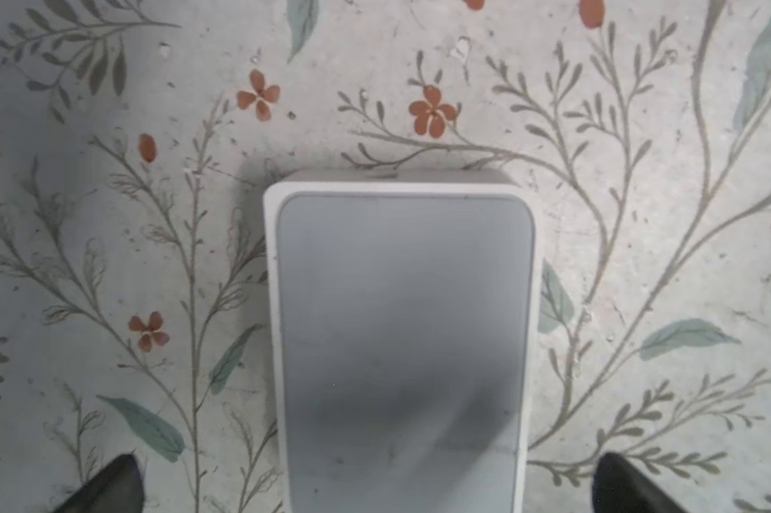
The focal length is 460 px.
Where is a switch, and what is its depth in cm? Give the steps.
Location: (401, 371)
Opposite edges: (273, 364), (532, 364)
Size in the image = 532 − 273 = 259 px
Real size ≈ 6.9 cm
Distance from the camera = focal length × real size ÷ size in the image = 460 × 6.9 ÷ 259 = 12.3 cm
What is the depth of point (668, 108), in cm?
12.0
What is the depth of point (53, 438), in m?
0.169
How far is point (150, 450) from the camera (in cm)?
16.5
